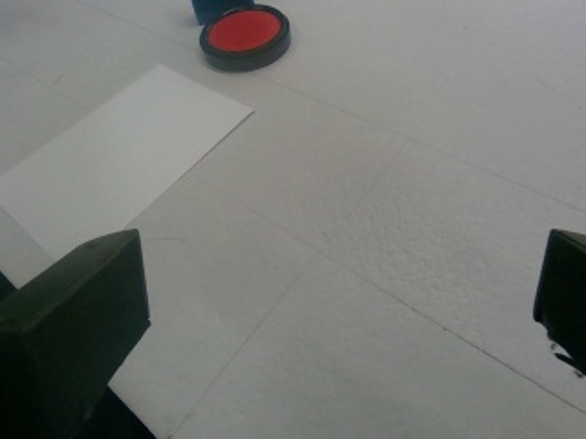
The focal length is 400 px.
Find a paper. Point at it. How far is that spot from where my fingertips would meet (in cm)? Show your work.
Where the fingertips would meet: at (334, 242), depth ≈ 11.2 cm
Paper: at (86, 183), depth ≈ 24.7 cm
Forward = object depth - fingertip depth = 24.7 - 11.2 = 13.5 cm
Right of the fingertips ≈ -14.3 cm
Down from the fingertips ≈ -2.8 cm
Straight-line distance = √(forward² + right² + down²) = √(13.5² + (-14.3)² + (-2.8)²) = 19.9 cm
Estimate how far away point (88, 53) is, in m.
0.33
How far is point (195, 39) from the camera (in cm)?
32.1
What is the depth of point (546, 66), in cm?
25.8
